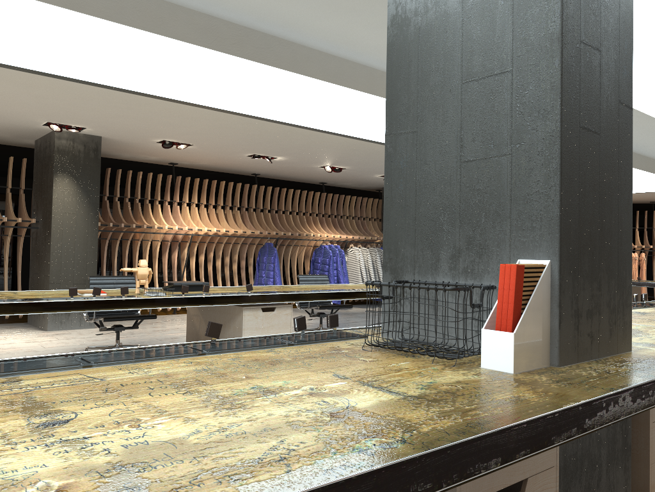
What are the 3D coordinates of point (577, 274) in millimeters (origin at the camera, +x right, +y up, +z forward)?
(937, -143, 2128)

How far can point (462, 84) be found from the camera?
7.87 ft

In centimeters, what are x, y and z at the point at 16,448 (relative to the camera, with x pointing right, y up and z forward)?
(-60, -41, 109)

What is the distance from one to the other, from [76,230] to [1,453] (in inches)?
298

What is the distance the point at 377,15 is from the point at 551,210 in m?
2.33

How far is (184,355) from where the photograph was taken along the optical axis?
2050mm

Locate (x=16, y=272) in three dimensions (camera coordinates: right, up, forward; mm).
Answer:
(-8045, -938, 14662)

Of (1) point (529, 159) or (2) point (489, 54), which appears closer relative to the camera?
(1) point (529, 159)

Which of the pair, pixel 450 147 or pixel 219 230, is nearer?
pixel 450 147

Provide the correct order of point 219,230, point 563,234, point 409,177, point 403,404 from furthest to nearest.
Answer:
point 219,230
point 409,177
point 563,234
point 403,404

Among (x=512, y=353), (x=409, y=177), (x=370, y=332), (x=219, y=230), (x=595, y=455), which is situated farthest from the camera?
(x=219, y=230)

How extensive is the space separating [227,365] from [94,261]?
6932 millimetres

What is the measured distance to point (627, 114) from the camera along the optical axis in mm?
2437

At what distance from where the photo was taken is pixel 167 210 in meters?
10.3

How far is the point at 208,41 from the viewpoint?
3925mm

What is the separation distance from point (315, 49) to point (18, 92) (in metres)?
3.51

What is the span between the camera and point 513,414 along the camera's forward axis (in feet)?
4.60

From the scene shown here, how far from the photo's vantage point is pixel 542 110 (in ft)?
6.95

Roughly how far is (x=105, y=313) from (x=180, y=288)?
1053 millimetres

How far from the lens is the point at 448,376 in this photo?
1.84 meters

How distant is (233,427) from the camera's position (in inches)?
49.1

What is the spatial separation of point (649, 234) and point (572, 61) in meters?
22.0

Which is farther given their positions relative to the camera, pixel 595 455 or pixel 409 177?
pixel 409 177
